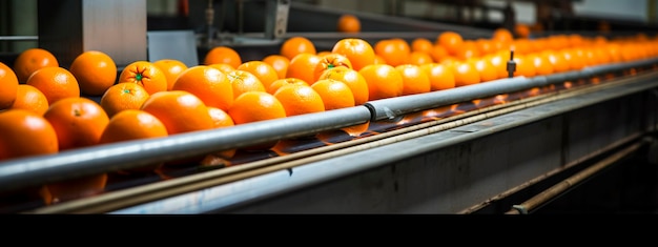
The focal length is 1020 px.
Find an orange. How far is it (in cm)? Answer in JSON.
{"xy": [179, 111], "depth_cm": 108.0}
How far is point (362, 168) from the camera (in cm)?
112.9
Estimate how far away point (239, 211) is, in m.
1.023
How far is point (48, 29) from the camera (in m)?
1.475
